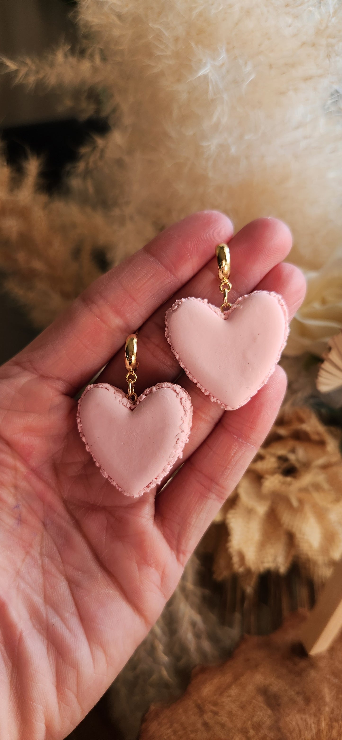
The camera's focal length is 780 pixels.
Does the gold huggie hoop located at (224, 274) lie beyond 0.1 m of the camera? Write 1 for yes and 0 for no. 1
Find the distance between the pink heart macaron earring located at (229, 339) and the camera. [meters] 0.241
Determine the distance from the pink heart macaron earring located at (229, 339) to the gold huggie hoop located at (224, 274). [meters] 0.021
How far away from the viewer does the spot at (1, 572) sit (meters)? 0.234
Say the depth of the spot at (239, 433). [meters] 0.247
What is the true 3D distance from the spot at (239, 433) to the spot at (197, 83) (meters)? 0.116
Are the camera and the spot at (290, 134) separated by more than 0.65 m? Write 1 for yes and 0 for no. 0
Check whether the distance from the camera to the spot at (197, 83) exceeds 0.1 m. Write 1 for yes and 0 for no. 1
